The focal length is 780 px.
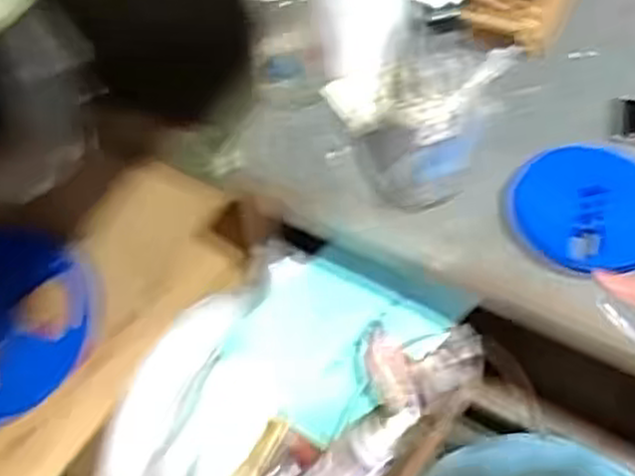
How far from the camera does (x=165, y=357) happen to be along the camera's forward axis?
997mm

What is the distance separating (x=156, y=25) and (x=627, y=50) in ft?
3.20

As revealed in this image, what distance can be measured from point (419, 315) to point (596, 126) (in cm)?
31.9

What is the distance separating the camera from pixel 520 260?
88.4cm

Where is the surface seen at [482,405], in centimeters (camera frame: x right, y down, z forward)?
(23.7, 24.1, 112.9)

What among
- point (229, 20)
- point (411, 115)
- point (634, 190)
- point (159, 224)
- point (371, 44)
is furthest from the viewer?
point (229, 20)

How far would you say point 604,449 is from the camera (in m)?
1.05

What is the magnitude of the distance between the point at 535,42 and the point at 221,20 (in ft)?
2.75

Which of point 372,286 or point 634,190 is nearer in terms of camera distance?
point 634,190

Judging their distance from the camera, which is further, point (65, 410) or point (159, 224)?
point (159, 224)

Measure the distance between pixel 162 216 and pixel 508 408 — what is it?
0.58 metres

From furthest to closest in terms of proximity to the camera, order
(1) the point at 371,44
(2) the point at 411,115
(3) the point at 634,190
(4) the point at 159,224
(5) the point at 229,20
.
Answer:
(5) the point at 229,20, (4) the point at 159,224, (1) the point at 371,44, (3) the point at 634,190, (2) the point at 411,115

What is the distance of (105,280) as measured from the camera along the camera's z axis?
1.19 metres

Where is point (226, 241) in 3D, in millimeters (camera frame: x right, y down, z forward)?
(-140, 5, 1203)

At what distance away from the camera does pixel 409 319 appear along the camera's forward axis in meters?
1.02

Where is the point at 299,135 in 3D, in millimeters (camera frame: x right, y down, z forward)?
(-23, -131, 1010)

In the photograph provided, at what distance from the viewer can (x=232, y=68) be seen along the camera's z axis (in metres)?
1.81

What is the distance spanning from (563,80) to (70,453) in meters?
0.82

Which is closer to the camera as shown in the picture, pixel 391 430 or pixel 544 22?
pixel 391 430

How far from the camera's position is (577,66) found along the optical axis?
40.58 inches

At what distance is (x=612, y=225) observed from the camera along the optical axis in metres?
0.89

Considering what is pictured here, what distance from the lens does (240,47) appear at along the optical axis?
177.3cm

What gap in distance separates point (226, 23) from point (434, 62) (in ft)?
3.12
